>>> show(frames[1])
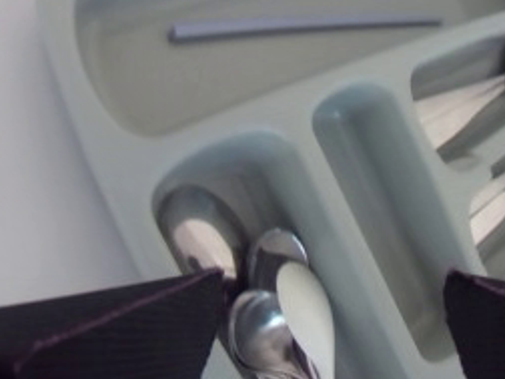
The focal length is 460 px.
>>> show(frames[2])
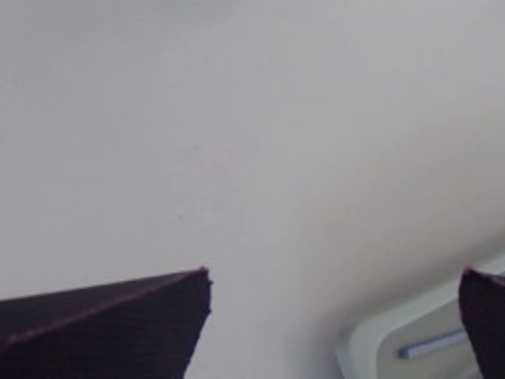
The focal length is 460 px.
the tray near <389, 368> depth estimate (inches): 9.6
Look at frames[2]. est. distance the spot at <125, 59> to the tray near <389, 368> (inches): 8.9
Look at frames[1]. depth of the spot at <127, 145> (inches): 5.9
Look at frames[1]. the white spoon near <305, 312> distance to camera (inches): 6.9
